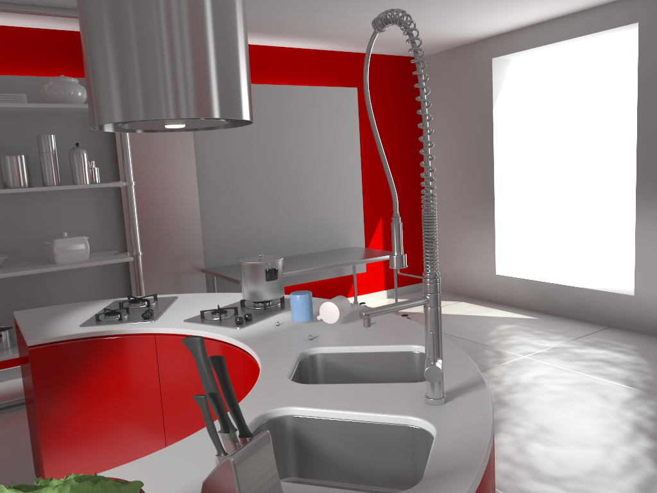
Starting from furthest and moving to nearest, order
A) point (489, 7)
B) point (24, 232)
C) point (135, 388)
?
point (489, 7)
point (24, 232)
point (135, 388)

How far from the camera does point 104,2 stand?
1.99 meters

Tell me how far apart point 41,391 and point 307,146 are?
353 cm

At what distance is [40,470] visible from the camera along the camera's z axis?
7.70ft

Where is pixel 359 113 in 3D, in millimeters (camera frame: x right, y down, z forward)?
(321, -1374, 5872)

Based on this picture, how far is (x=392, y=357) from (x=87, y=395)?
4.00 feet

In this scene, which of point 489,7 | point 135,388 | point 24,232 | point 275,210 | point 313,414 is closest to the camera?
point 313,414

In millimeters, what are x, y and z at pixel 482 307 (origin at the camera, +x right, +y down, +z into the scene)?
(1519, 606, 5626)

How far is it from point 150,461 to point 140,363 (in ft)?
3.65

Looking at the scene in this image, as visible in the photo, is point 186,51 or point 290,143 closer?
point 186,51

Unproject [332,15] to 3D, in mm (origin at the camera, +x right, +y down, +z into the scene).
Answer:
(27, -1761, 4332)

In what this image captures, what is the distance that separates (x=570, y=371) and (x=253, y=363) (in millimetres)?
2788

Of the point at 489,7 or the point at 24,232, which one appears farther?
the point at 489,7

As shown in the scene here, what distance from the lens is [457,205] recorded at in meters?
6.05

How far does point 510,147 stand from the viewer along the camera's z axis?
5691 mm

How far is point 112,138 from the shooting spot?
429 cm

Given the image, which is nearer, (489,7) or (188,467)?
(188,467)

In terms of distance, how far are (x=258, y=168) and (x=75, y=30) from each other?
1.76m

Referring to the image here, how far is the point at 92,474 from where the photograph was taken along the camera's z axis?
2.23m

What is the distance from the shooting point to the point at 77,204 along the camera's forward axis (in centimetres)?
420

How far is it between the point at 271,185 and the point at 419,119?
2167mm

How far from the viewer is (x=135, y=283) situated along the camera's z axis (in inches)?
173

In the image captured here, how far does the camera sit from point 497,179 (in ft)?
18.5
